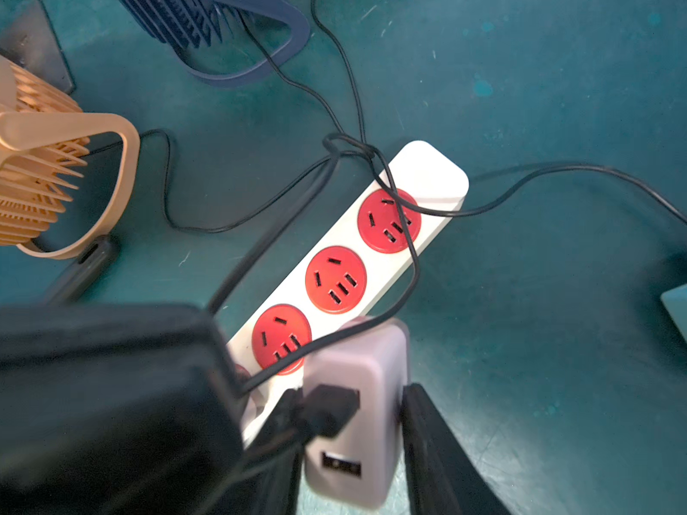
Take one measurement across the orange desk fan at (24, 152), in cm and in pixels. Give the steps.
Real size: about 12.5 cm
Edges: (7, 245), (39, 78)
Apparent size = sqrt((39 - 7)^2 + (245 - 78)^2) = 170 px
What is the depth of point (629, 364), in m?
0.159
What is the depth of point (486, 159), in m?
0.197
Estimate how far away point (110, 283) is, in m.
0.246
